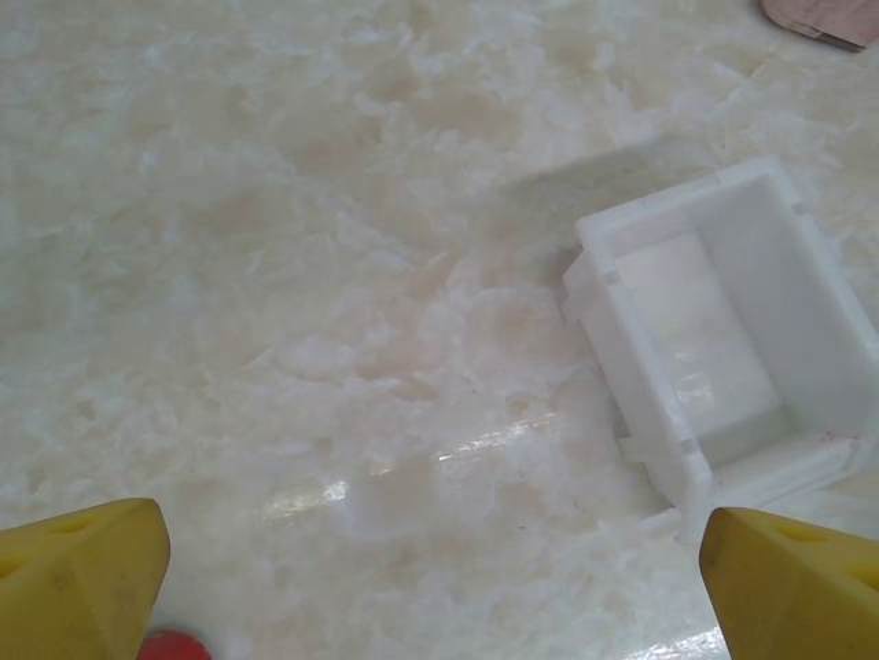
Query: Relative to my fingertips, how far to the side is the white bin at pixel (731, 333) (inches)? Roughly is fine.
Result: 8 to the right
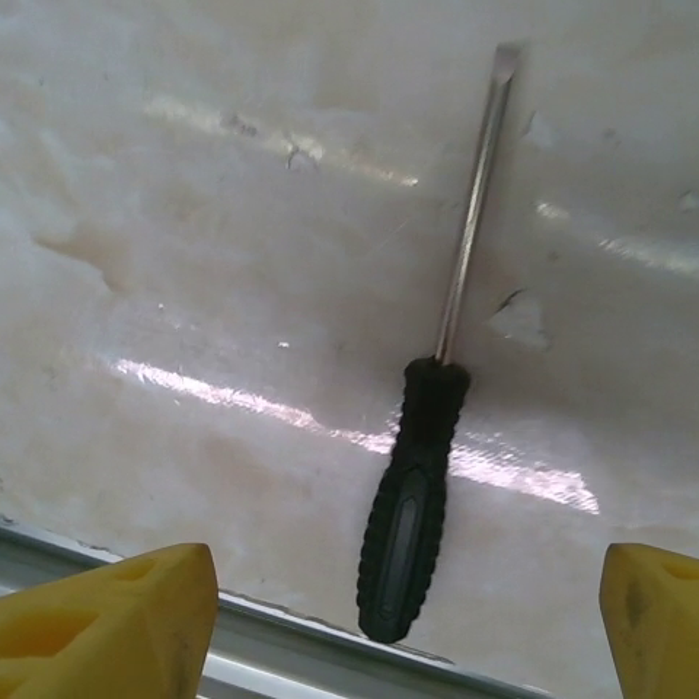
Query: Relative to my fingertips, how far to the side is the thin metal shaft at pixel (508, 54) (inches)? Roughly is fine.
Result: 1 to the right
